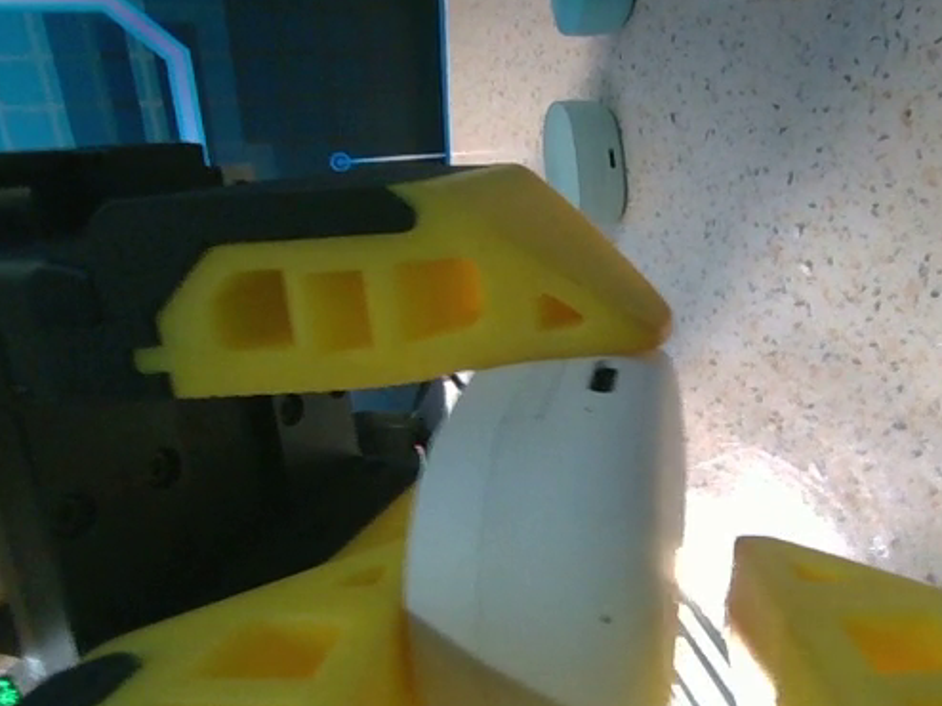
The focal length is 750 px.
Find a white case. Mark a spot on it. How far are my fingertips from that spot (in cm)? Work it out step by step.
Where the fingertips would meet: at (585, 573), depth: about 9.3 cm
White case: at (544, 537), depth: about 7.2 cm
Forward = object depth - fingertip depth = 7.2 - 9.3 = -2.1 cm
Right of the fingertips: about -0.4 cm
Down from the fingertips: about -1.1 cm
Straight-line distance = sqrt(forward^2 + right^2 + down^2) = sqrt((-2.1)^2 + (-0.4)^2 + (-1.1)^2) = 2.4 cm
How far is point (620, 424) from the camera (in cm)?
8.0
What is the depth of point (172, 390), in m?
0.09
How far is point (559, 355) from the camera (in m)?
0.09
